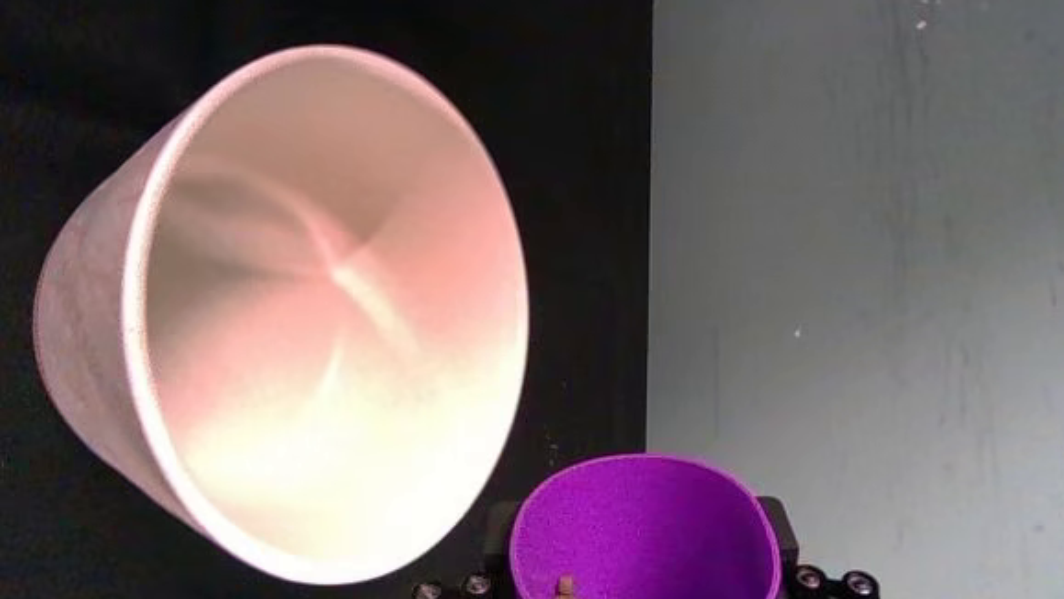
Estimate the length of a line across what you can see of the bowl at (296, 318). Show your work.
True size: about 12.9 cm
Edges: (142, 147), (482, 488)
Size in the image = sqrt((482 - 142)^2 + (488 - 147)^2) = 482 px
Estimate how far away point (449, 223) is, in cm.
24.4
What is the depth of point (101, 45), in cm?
20.7
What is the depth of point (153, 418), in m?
0.135
